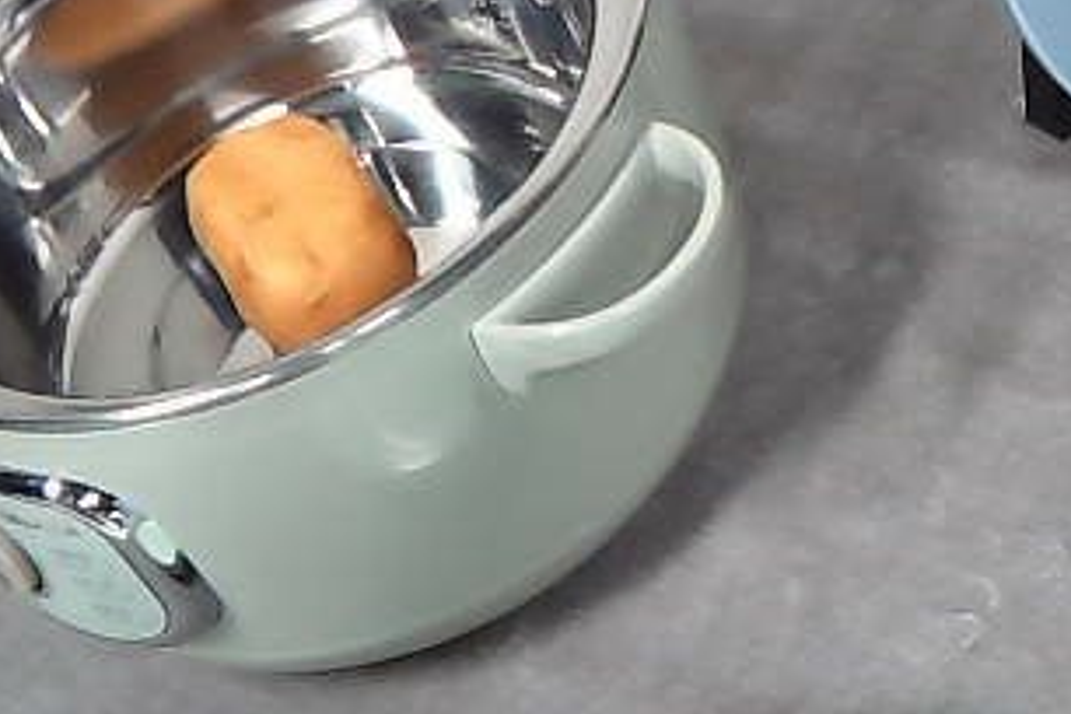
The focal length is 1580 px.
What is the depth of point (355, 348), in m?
0.353
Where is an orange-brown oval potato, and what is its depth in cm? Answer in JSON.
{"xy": [306, 232], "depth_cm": 43.6}
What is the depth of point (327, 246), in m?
0.435
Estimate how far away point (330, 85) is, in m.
0.515
